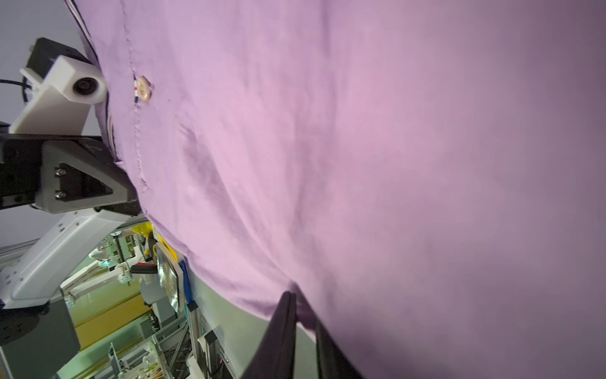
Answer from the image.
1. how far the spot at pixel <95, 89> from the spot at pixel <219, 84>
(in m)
0.214
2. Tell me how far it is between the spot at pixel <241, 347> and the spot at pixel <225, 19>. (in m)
0.532
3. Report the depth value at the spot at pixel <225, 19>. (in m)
0.067
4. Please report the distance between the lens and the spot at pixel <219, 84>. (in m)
0.075
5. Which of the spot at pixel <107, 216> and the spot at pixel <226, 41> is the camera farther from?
spot at pixel <107, 216>
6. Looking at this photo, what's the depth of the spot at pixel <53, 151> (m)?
0.184
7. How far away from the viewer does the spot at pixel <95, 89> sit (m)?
0.199
